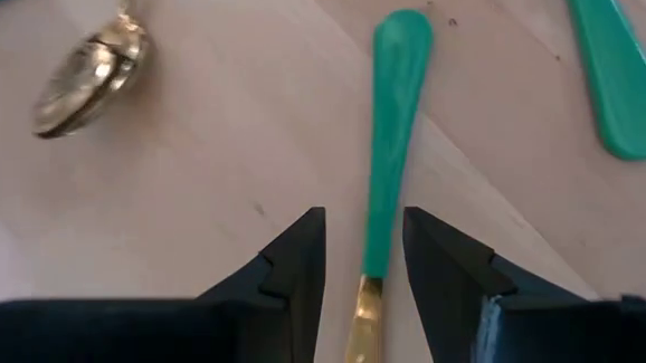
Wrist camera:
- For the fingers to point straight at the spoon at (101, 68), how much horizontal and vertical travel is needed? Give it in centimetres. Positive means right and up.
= [-11.1, 3.8]
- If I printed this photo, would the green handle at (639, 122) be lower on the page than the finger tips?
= no
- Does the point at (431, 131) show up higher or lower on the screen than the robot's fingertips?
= higher
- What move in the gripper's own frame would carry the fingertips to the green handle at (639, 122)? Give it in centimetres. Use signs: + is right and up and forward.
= [8.9, 2.6, 1.9]
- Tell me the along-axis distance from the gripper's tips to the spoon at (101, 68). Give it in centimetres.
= 6.4
